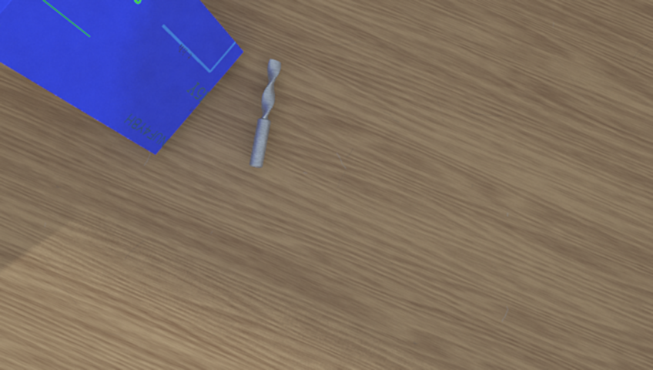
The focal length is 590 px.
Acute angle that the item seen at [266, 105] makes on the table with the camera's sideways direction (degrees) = 80
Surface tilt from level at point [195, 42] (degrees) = 68
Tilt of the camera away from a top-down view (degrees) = 3
